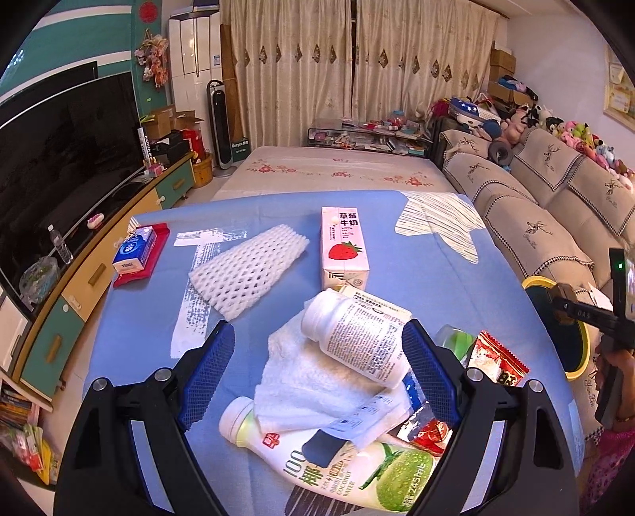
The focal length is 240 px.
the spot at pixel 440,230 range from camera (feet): 1
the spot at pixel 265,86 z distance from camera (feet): 7
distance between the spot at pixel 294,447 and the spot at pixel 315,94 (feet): 9
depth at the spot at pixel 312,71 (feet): 7
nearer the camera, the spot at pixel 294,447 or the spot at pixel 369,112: spot at pixel 294,447
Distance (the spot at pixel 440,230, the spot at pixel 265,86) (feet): 9
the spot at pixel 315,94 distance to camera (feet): 7
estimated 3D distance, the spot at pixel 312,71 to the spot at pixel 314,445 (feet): 9
